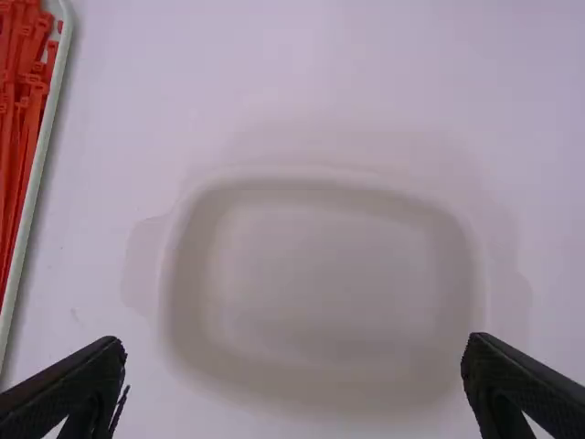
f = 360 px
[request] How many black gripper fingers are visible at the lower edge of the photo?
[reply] Two gripper fingers.
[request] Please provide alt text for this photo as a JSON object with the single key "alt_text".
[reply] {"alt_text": "A blurry, pale, rounded rectangular dish on a light surface, with a container of red cable ties at the left edge and two black gripper fingers at the bottom."}
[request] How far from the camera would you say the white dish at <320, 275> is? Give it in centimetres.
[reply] 24.7 centimeters
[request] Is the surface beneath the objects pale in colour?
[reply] Yes, the surface is pale in colour.
